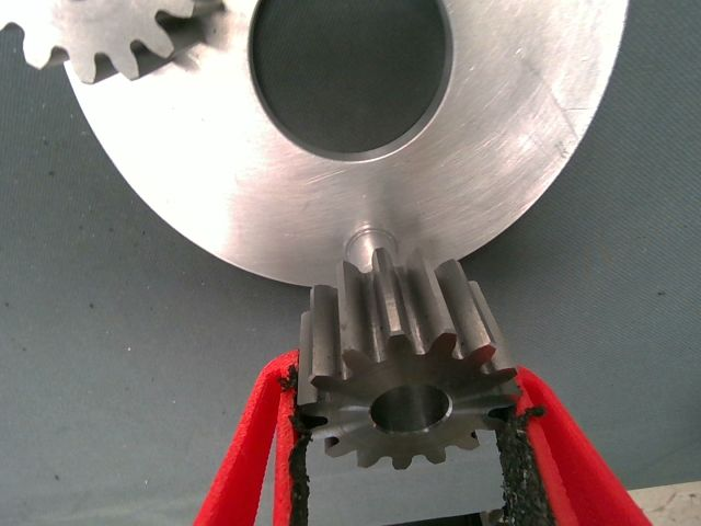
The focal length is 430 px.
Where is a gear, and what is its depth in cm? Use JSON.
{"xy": [402, 375], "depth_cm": 7.4}
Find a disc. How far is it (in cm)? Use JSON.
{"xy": [274, 203], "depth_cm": 12.4}
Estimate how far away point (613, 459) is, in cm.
22.6
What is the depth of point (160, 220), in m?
0.13
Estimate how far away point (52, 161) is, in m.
0.12
